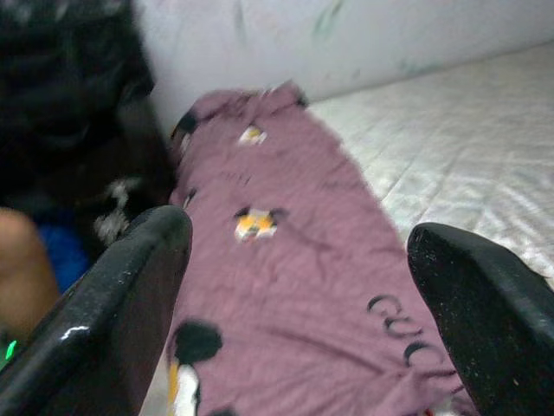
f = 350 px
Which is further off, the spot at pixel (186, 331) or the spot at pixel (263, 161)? The spot at pixel (263, 161).
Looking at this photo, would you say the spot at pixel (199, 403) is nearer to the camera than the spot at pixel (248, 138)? Yes.
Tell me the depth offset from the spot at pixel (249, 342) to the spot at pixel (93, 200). ~550 millimetres.
